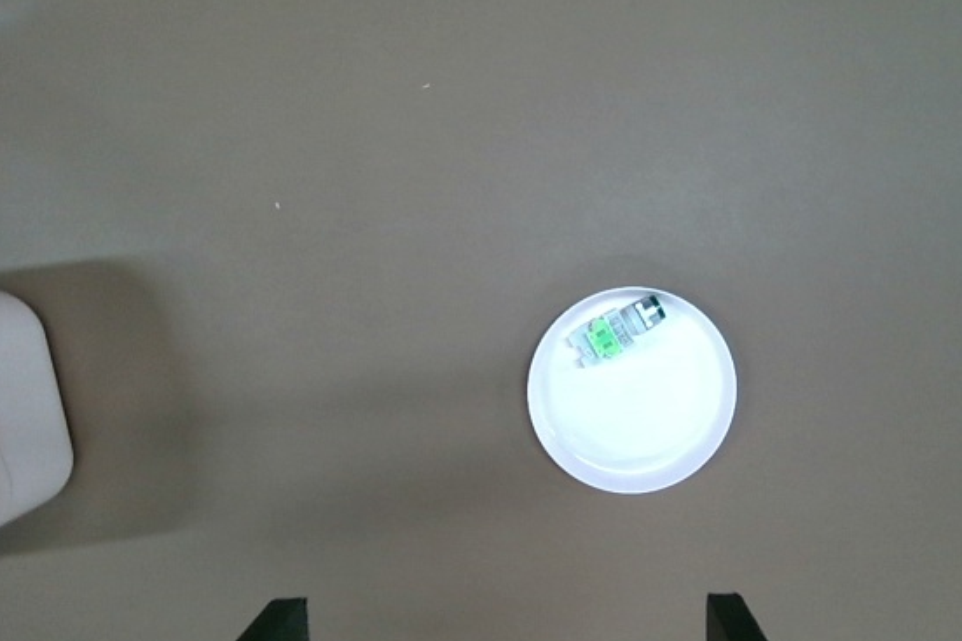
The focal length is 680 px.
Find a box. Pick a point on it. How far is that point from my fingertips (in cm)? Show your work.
Where the fingertips would meet: pixel (507, 608), depth ≈ 16.4 cm
Box: pixel (23, 409), depth ≈ 55.2 cm
Forward = object depth - fingertip depth = 55.2 - 16.4 = 38.8 cm
Right of the fingertips ≈ -42.6 cm
Down from the fingertips ≈ -2.1 cm
Straight-line distance = √(forward² + right² + down²) = √(38.8² + (-42.6)² + (-2.1)²) = 57.7 cm
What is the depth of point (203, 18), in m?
0.577
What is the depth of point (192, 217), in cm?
59.6
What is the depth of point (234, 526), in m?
0.629
